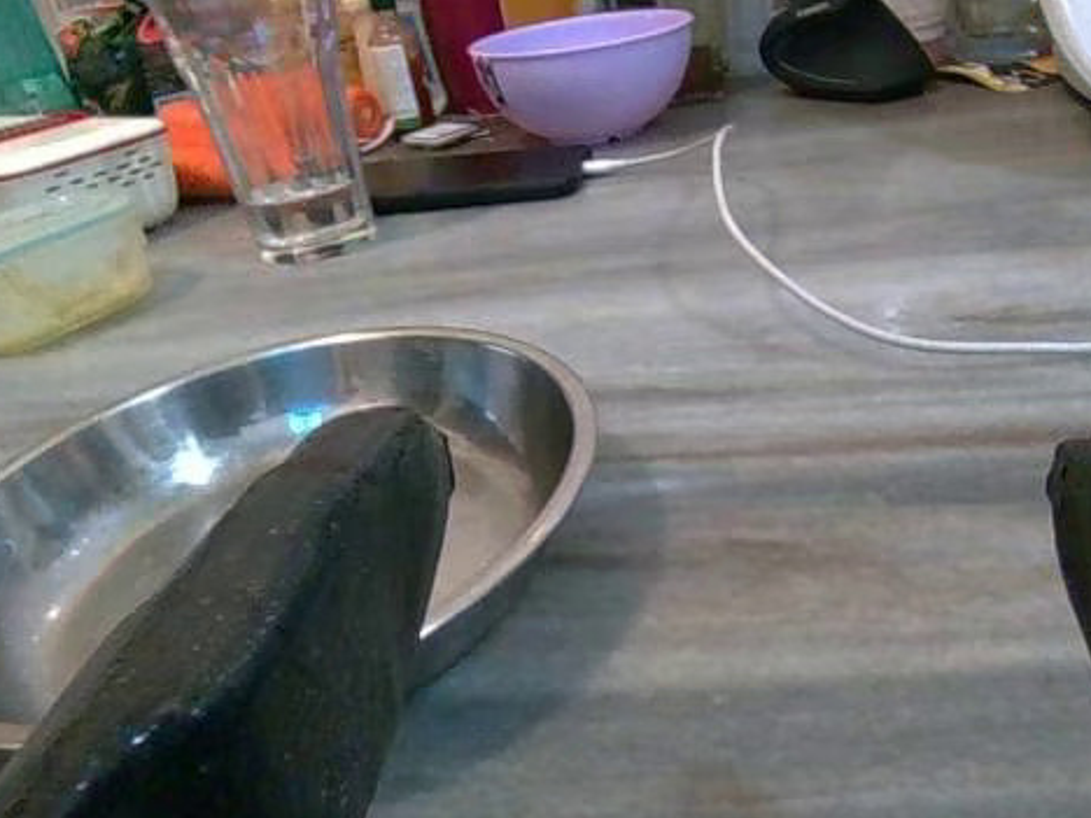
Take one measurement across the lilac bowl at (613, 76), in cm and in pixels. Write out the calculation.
Physical size ≈ 12.1 cm
Edge pixels: (487, 90), (684, 69)
Size in the image = √((684 − 487)² + (90 − 69)²) = 198 px
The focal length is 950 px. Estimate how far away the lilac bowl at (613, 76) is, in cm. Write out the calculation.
Depth = focal length × physical size ÷ size in the image = 950 × 12.1 ÷ 198 = 58.1 cm
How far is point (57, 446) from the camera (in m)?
0.26
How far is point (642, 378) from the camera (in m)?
0.31
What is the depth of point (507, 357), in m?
0.26
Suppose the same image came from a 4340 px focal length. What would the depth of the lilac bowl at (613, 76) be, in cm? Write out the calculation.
Depth = focal length × physical size ÷ size in the image = 4340 × 12.1 ÷ 198 = 265.2 cm
